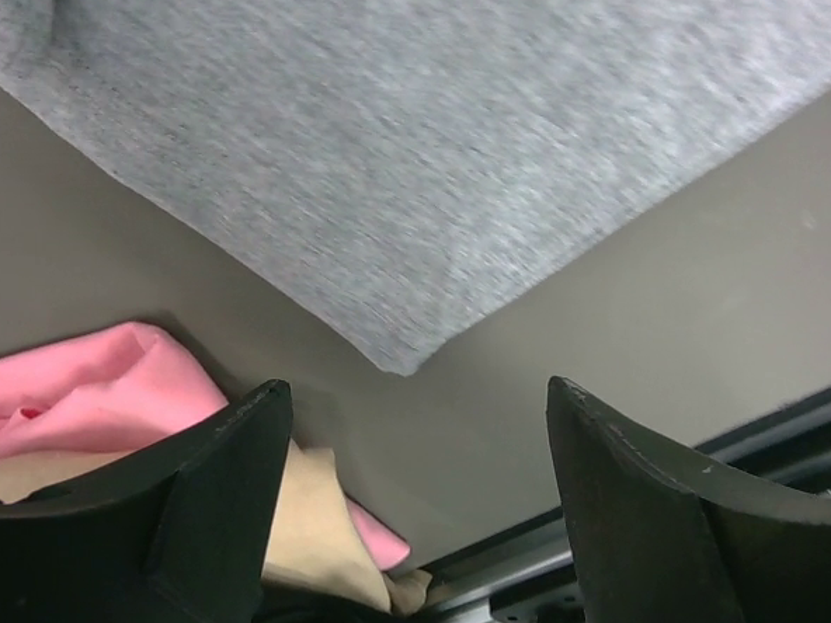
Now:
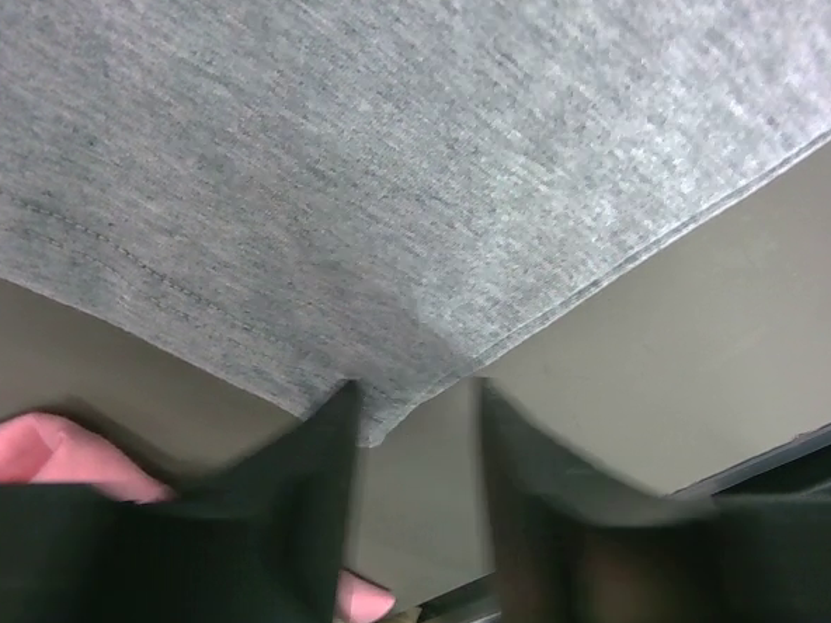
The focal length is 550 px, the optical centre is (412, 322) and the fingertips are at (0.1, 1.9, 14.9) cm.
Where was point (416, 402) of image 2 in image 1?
[447, 336]
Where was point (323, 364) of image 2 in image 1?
[372, 292]
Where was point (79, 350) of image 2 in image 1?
[180, 264]
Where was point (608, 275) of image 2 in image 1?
[611, 225]
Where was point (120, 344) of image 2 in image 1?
[213, 260]
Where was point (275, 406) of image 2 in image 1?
[329, 327]
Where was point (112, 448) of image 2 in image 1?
[193, 359]
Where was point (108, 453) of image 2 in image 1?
[189, 365]
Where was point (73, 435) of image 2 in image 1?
[163, 345]
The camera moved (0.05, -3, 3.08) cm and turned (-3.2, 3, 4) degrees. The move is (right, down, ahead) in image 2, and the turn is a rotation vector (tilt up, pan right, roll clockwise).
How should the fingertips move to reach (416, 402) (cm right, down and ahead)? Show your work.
Match in image 1: (447, 336)
Lens distortion: small
Without the rotation = (447, 336) rotated by (3.2, -3, -4) degrees = (418, 304)
Disparity in y = 304 − 402 = -98 px
Pixels from centre = 304 − 322 = -18 px
Depth = (focal length × move down − pixels from centre × move ahead) ÷ disparity = (550 × (-3) − (-18) × 3.08) ÷ (-98) = (-1650 − (-55.44)) ÷ (-98) = -1594.56 ÷ (-98) = 16.3 cm
Right of the camera = (x − centre x) × depth ÷ focal length = (416 − 412) × 16.3 ÷ 550 = 0.1 cm
Down from the camera = (y − centre y) × depth ÷ focal length = (402 − 322) × 16.3 ÷ 550 = 2.4 cm
Offset = (right, down, depth) − fingertips = (0.1, 2.4, 16.3) − (0.1, 1.9, 14.9) = (0.0, 0.5, 1.4) cm
Would the fingertips close on that exact spot? maybe
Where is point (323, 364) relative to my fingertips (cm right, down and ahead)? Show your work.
Match in image 1: (372, 292)
Lens distortion: small
Without the rotation = (372, 292) rotated by (3.2, -3, -4) degrees = (340, 265)
Disparity in y = 265 − 364 = -99 px
Pixels from centre = 265 − 322 = -57 px
Depth = (focal length × move down − pixels from centre × move ahead) ÷ disparity = (550 × (-3) − (-57) × 3.08) ÷ (-99) = (-1650 − (-175.56)) ÷ (-99) = -1474.44 ÷ (-99) = 14.9 cm
Right of the camera = (x − centre x) × depth ÷ focal length = (323 − 412) × 14.9 ÷ 550 = -2.4 cm
Down from the camera = (y − centre y) × depth ÷ focal length = (364 − 322) × 14.9 ÷ 550 = 1.1 cm
Offset = (right, down, depth) − fingertips = (-2.4, 1.1, 14.9) − (0.1, 1.9, 14.9) = (-2.5, -0.8, 0.0) cm
Would the fingertips close on that exact spot? maybe
